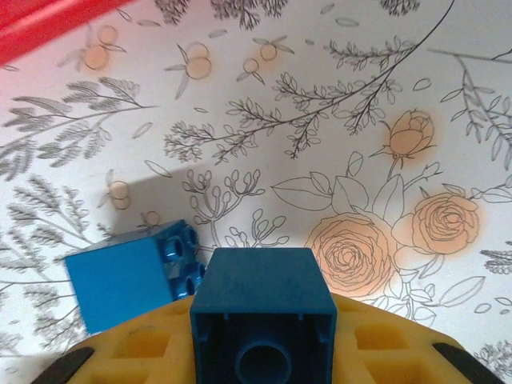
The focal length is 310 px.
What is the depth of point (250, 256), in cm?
9.4
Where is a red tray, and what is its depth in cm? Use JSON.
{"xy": [30, 23], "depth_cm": 10.5}
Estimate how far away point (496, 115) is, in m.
0.122
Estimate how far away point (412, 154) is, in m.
0.127
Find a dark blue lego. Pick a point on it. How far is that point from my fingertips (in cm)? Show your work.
Where the fingertips would meet: pixel (262, 310), depth ~ 9.3 cm
Dark blue lego: pixel (264, 311), depth ~ 6.8 cm
Ahead = object depth - fingertip depth = 6.8 - 9.3 = -2.5 cm
Right of the fingertips ~ 0.0 cm
Down from the fingertips ~ -1.0 cm
Distance = sqrt(ahead**2 + right**2 + down**2) = sqrt((-2.5)**2 + 0.0**2 + (-1.0)**2) = 2.7 cm
